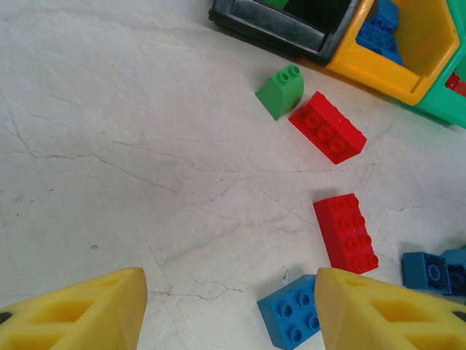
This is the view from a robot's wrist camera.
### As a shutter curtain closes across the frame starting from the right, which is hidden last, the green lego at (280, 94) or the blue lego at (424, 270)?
the green lego

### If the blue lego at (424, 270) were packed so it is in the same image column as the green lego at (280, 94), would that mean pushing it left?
yes

